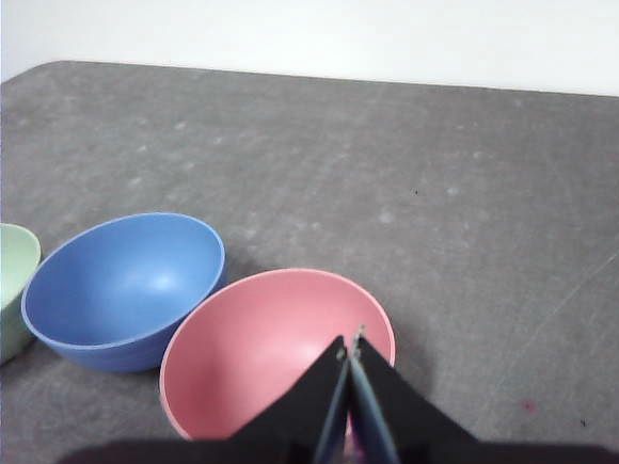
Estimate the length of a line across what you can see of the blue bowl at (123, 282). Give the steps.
Real span ≈ 14.7 cm
Edge pixels: (68, 358), (173, 213)
Apparent span = √((173 - 68)² + (358 - 213)²) = 179 px
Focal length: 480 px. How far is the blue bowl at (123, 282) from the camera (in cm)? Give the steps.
Depth = focal length · real span / apparent span = 480 · 14.7 / 179 = 39.4 cm
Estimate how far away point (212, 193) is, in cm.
56.9
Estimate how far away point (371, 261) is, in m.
0.469
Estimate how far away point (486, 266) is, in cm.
45.4
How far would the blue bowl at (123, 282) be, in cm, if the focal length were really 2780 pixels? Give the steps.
Depth = focal length · real span / apparent span = 2780 · 14.7 / 179 = 228.3 cm
